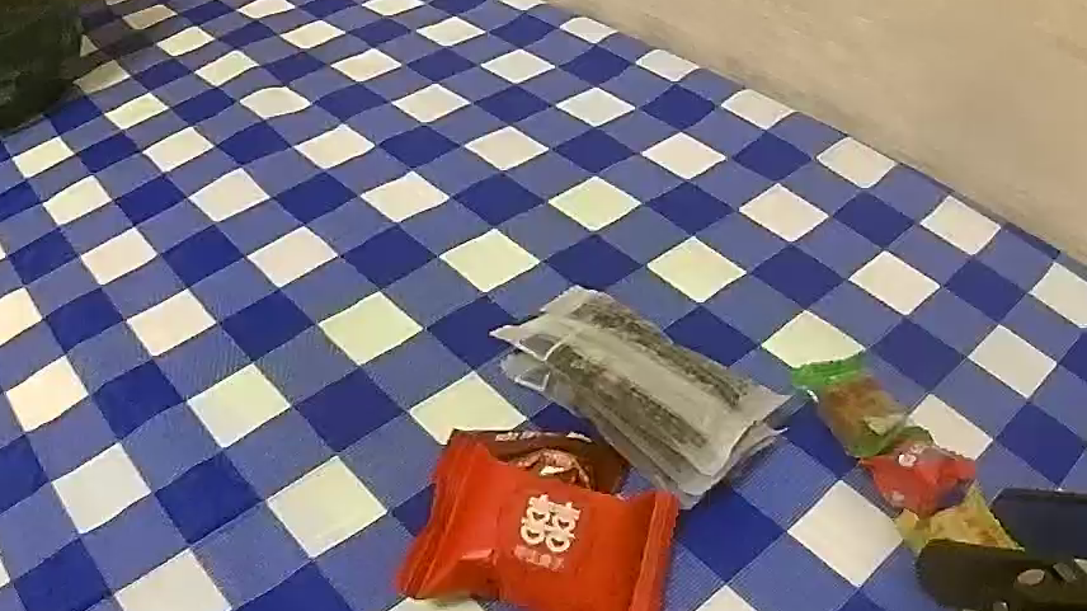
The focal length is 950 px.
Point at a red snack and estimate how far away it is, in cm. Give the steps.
Position in the image: (580, 562)
Edges: (431, 514), (664, 578)
Apparent span = √((664 - 431)² + (578 - 514)²) = 242 px
Physical span ≈ 6.4 cm
Distance = focal length · physical span / apparent span = 950 · 6.4 / 242 = 25.1 cm
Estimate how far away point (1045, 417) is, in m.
0.296
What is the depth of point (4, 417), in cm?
30.6
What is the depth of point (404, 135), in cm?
41.4
